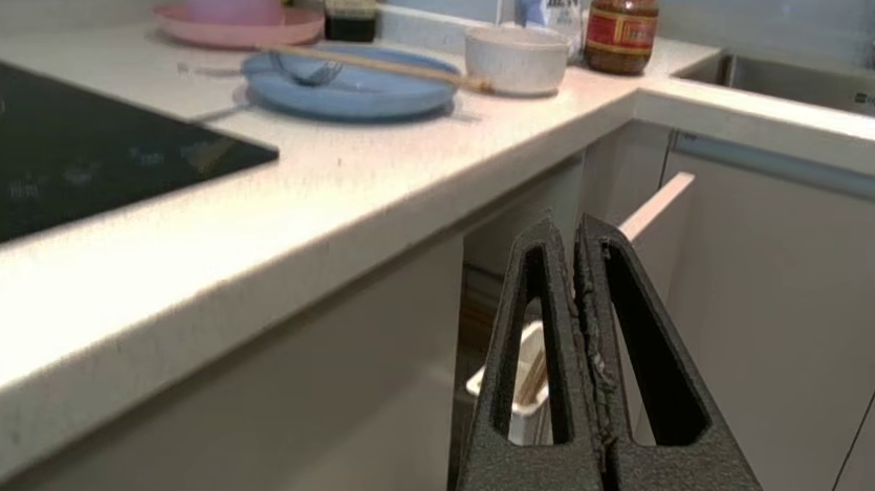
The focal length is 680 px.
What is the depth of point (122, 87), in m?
0.59
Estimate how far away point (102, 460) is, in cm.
33.5
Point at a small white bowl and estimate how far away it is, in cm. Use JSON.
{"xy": [515, 57], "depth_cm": 68.1}
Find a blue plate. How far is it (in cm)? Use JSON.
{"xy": [332, 98], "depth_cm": 55.6}
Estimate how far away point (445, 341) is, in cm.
62.8
